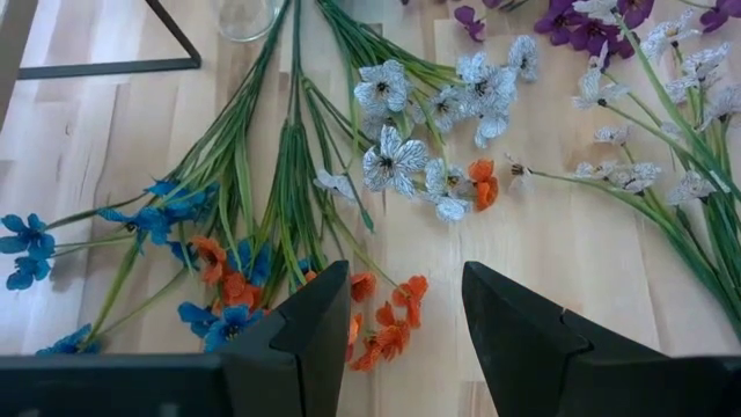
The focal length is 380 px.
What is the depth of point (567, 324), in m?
0.067
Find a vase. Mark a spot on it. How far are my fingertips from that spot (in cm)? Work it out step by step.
Where the fingertips would meet: at (408, 277), depth ~ 11.0 cm
Vase: at (246, 16), depth ~ 33.3 cm
Ahead = object depth - fingertip depth = 33.3 - 11.0 = 22.3 cm
Right of the fingertips ~ -12.5 cm
Down from the fingertips ~ -19.4 cm
Distance = sqrt(ahead**2 + right**2 + down**2) = sqrt(22.3**2 + (-12.5)**2 + (-19.4)**2) = 32.1 cm
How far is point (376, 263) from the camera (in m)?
0.266
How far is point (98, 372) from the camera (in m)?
0.035
